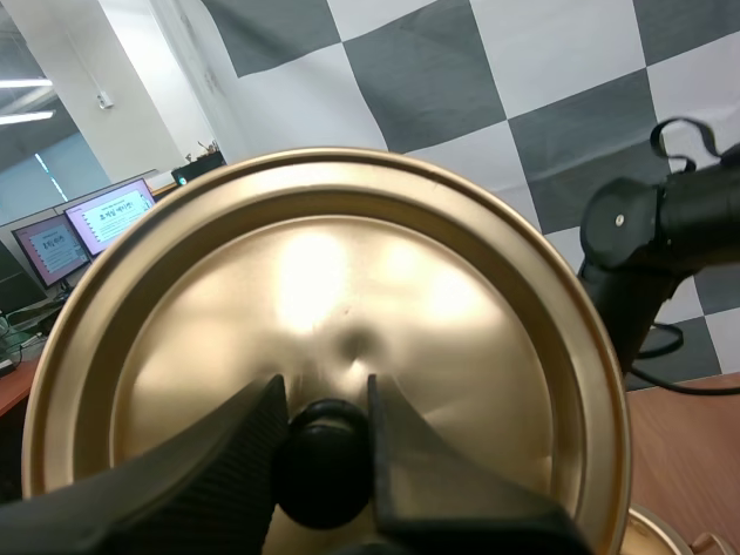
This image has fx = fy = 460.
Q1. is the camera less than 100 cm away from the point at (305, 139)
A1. Yes.

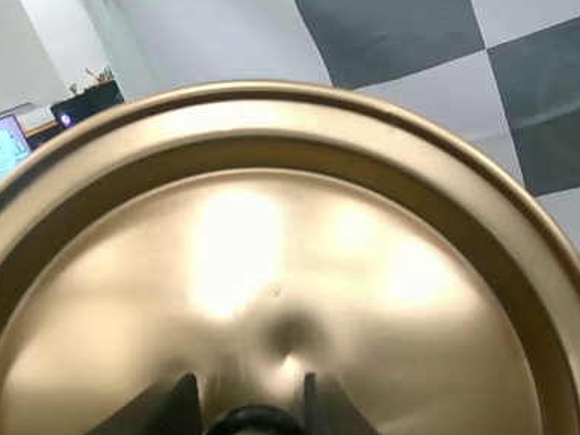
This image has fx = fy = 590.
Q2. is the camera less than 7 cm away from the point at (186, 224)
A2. No.

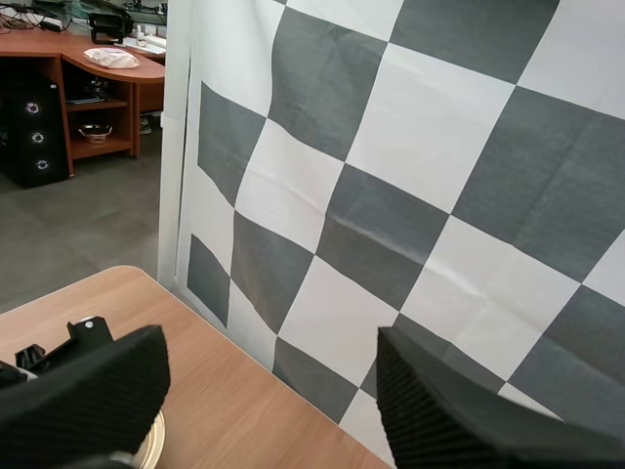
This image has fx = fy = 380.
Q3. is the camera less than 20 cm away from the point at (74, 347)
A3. No.

